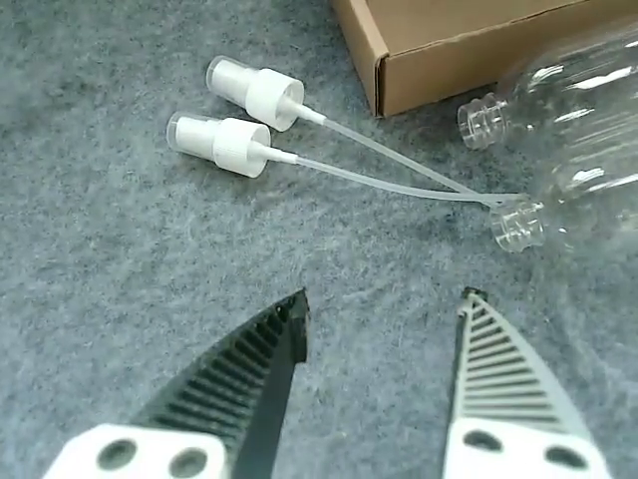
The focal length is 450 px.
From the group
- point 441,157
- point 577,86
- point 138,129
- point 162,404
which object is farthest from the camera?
point 138,129

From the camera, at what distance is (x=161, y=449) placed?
0.074 meters

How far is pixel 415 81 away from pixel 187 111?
0.352 feet

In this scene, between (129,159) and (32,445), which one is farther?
(129,159)

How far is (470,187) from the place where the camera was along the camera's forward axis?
0.188m

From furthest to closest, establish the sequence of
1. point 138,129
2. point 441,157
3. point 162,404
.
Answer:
1. point 138,129
2. point 441,157
3. point 162,404

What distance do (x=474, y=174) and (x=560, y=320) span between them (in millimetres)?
66

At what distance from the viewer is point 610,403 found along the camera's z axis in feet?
0.528

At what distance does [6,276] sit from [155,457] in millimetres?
174

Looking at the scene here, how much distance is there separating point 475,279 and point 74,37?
23.2 cm

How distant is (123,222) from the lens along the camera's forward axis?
20.3 centimetres

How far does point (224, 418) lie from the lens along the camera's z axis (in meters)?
0.084

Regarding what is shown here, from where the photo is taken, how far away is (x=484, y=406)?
0.287 ft

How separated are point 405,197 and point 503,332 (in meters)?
0.091

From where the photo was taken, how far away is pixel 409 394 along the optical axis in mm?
170

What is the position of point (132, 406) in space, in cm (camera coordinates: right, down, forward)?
(-7.5, 6.7, 18.1)

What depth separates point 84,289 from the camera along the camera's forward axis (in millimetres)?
197

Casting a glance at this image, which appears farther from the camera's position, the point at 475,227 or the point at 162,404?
the point at 475,227

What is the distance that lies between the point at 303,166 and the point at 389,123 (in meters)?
0.043

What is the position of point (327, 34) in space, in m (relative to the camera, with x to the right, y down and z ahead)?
(0.004, -0.099, 0.217)

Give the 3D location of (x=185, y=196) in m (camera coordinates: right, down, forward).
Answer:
(-0.060, -0.020, 0.203)

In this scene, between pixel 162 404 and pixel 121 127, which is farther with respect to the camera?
pixel 121 127

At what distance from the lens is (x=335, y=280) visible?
7.26 inches
